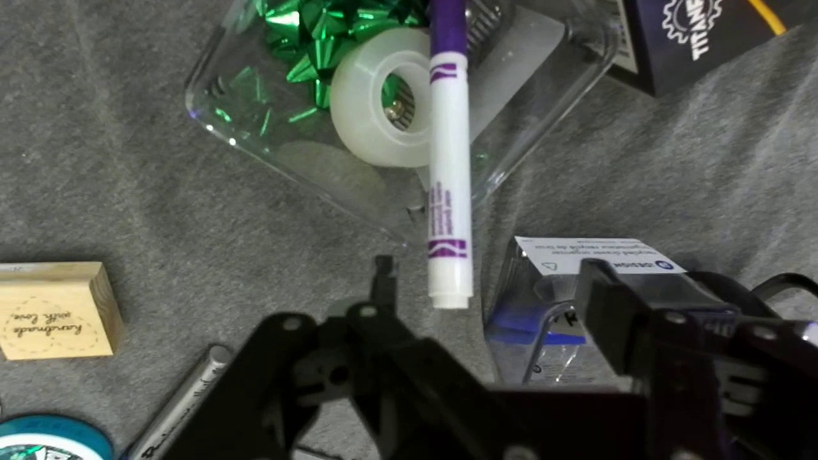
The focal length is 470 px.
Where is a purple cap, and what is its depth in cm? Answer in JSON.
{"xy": [455, 27], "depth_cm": 17.5}
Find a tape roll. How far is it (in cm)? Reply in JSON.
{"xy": [393, 53], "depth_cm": 18.3}
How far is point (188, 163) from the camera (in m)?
0.230
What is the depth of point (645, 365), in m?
0.108
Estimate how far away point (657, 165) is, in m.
0.267
